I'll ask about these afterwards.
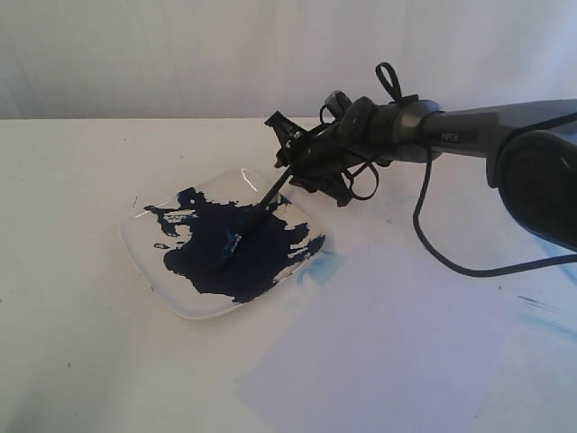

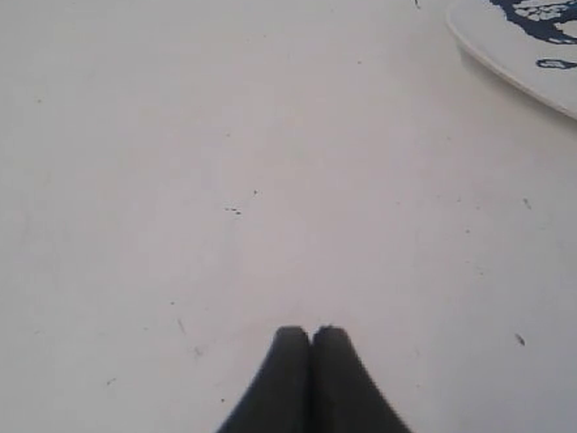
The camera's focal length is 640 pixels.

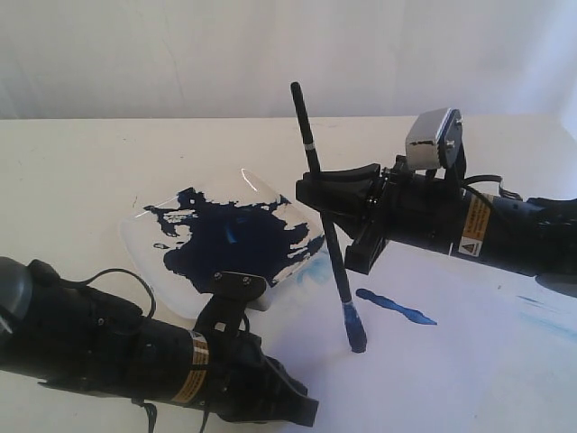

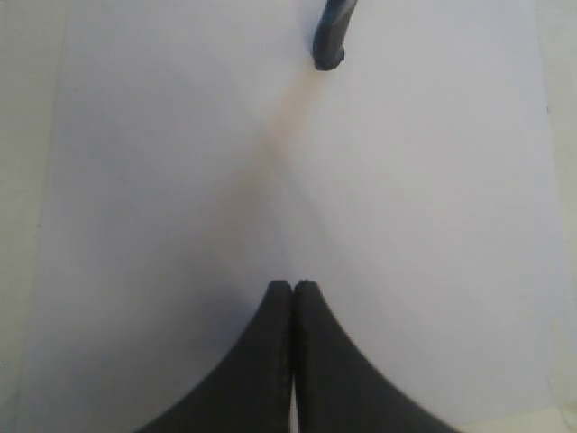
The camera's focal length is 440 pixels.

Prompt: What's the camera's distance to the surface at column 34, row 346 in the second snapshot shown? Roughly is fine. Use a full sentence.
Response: Looking through the camera, the surface at column 34, row 346 in the second snapshot shown is about 27 cm away.

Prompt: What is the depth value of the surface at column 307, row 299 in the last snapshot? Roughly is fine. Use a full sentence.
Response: From where the picture was taken, the surface at column 307, row 299 in the last snapshot is about 10 cm away.

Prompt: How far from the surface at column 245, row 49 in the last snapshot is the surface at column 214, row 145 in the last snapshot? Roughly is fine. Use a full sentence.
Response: distance from the surface at column 214, row 145 in the last snapshot to the surface at column 245, row 49 in the last snapshot is roughly 4 cm

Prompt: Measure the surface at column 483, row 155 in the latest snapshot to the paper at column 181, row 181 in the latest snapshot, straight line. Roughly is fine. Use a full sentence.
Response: The surface at column 483, row 155 in the latest snapshot and the paper at column 181, row 181 in the latest snapshot are 14 cm apart.

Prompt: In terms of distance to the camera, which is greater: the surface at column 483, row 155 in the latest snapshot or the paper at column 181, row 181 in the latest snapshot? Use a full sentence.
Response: From the camera's viewpoint, the farther of the surface at column 483, row 155 in the latest snapshot and the paper at column 181, row 181 in the latest snapshot is the surface at column 483, row 155 in the latest snapshot.

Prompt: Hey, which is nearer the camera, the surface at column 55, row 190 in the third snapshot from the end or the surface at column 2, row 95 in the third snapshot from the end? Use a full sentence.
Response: Comparing how far the surface at column 55, row 190 in the third snapshot from the end and the surface at column 2, row 95 in the third snapshot from the end are from the camera, the nearer is the surface at column 55, row 190 in the third snapshot from the end.

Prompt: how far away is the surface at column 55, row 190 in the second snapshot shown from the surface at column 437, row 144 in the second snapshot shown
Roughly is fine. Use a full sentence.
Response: The segment joining the surface at column 437, row 144 in the second snapshot shown and the surface at column 55, row 190 in the second snapshot shown has a length of 20 cm.

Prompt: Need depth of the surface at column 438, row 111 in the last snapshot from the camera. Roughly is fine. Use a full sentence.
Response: The depth at the surface at column 438, row 111 in the last snapshot is 20 cm.

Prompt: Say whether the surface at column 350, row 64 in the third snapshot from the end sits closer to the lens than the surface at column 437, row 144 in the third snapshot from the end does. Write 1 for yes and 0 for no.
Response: 0

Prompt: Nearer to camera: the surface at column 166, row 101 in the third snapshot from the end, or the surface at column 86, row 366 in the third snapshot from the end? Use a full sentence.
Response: From the camera's viewpoint, the closer of the surface at column 166, row 101 in the third snapshot from the end and the surface at column 86, row 366 in the third snapshot from the end is the surface at column 86, row 366 in the third snapshot from the end.

